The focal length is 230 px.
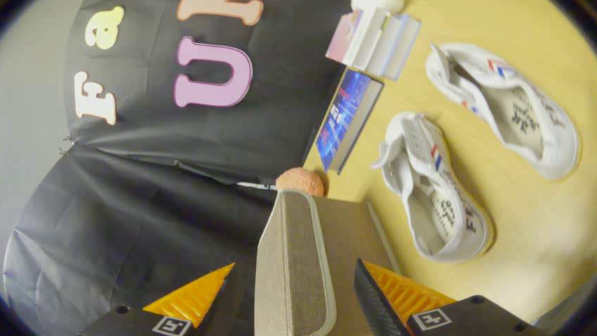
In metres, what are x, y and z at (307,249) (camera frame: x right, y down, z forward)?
(0.012, 0.117, 0.271)

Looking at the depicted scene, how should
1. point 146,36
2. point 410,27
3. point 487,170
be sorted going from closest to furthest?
1. point 487,170
2. point 410,27
3. point 146,36

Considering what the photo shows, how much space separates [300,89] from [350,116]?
38.2 centimetres

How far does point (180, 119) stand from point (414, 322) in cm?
98.0

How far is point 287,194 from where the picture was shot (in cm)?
34.6

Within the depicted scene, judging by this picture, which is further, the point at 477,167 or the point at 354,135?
the point at 354,135

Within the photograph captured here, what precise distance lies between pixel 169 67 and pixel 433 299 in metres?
0.953

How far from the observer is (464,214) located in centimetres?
15.0

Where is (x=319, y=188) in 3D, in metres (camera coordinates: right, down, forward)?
(0.056, 0.061, 0.599)

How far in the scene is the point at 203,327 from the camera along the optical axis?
64 millimetres

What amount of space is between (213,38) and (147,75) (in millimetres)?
312

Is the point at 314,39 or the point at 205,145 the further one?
the point at 205,145

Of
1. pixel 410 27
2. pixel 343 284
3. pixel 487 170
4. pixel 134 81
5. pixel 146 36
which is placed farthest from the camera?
pixel 134 81

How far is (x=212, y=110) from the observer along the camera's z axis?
2.718ft

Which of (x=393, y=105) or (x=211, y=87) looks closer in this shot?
(x=393, y=105)

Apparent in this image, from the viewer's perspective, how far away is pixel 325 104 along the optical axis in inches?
33.67

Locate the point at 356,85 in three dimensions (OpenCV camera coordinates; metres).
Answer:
(0.137, -0.225, 0.500)

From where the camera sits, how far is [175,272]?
590mm

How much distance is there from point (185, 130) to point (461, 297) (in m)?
1.015

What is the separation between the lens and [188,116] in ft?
2.722

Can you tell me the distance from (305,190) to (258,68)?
520 millimetres

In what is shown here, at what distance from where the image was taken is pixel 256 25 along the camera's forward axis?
2.035 feet

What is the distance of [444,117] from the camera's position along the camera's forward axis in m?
0.282
